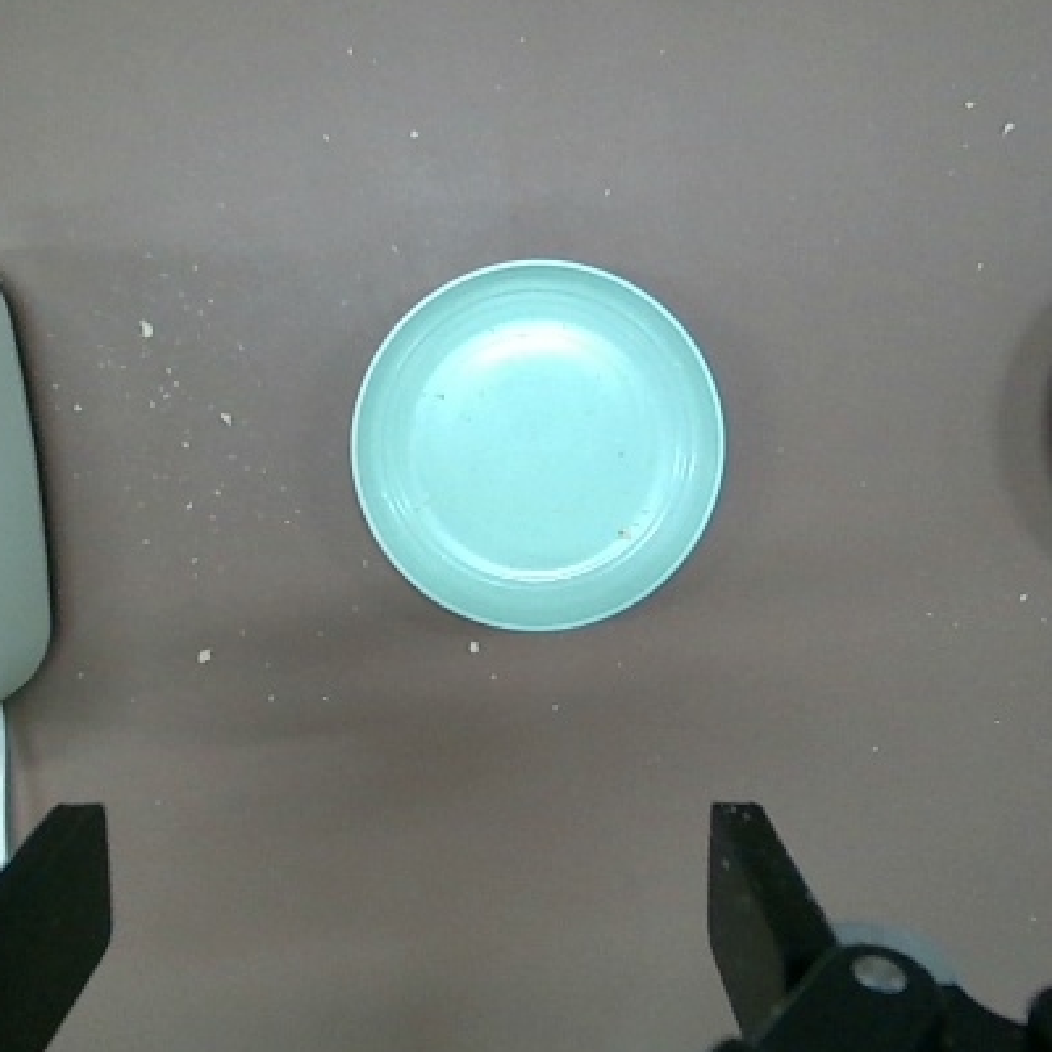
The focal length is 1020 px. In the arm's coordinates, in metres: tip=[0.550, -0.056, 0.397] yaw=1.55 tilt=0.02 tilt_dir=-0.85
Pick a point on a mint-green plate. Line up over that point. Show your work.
Mint-green plate: pixel (535, 445)
Where the gripper would land: (467, 480)
Offset right in the picture: about 0.037 m
Offset up in the picture: about 0.019 m
Picture right, in the arm's axes = (cos(yaw), sin(yaw)) = (cos(1.55), sin(1.55)) = (0.021, 1.000)
Picture up, in the arm's axes = (-sin(yaw), cos(yaw)) = (-1.000, 0.021)
Move = offset right * picture right + offset up * picture up = 0.037 * (0.021, 1.000) + 0.019 * (-1.000, 0.021) = (-0.018, 0.037) m
Target = tip + move = (0.550, -0.056) + (-0.018, 0.037) = (0.532, -0.019) m
Distance to move = sqrt((-0.018)^2 + 0.037^2) = 0.041 m
Lined up to begin with (within 0.02 m)? 0.041 >= 0.02, so no
